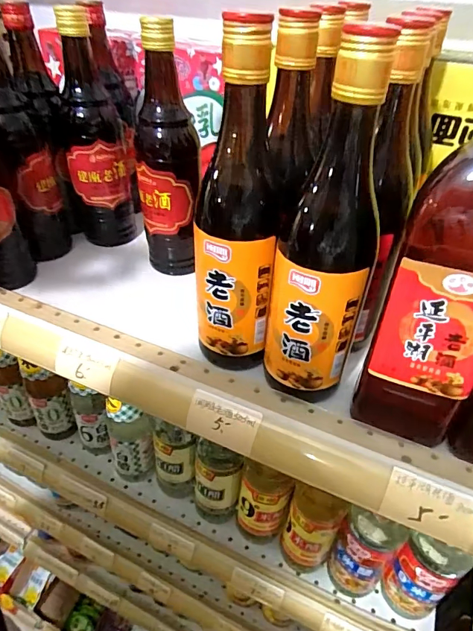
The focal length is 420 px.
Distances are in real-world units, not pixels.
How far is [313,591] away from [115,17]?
34.03 inches

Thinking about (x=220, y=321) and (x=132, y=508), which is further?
(x=132, y=508)

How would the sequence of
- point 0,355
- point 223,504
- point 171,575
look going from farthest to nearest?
point 171,575 > point 0,355 > point 223,504

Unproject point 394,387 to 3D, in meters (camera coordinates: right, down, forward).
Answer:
(0.113, 0.052, 0.293)

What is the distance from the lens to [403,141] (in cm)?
31.0

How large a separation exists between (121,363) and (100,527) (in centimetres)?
61.8

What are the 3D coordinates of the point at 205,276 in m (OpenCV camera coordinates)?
(-0.023, -0.029, 0.323)

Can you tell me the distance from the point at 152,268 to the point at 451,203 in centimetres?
35.9

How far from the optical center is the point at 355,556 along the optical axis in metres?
0.45

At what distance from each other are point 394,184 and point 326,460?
0.23 metres

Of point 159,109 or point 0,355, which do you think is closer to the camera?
point 159,109

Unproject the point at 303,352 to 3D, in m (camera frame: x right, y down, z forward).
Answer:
(0.050, 0.028, 0.310)

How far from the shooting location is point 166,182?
432mm

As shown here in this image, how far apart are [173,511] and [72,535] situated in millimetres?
369

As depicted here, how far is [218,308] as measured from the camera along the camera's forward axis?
335 millimetres

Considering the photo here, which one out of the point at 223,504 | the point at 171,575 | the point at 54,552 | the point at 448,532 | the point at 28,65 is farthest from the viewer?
the point at 54,552

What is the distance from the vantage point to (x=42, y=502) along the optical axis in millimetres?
878

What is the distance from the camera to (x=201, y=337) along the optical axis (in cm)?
36.6

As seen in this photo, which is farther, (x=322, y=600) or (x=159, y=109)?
(x=322, y=600)

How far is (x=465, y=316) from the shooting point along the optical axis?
246 mm

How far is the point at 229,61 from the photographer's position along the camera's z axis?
0.824ft

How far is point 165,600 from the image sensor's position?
75.1cm

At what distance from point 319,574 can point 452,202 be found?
502 millimetres
